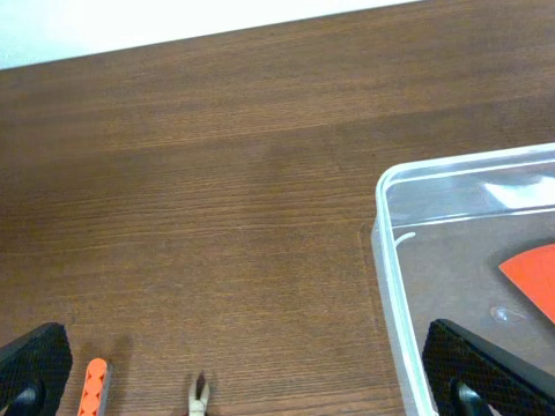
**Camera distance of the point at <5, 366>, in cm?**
6.7

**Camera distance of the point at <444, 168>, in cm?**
24.7

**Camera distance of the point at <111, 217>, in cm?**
36.2

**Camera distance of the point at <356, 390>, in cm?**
29.1

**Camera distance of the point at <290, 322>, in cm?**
31.3

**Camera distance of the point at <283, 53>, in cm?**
42.3

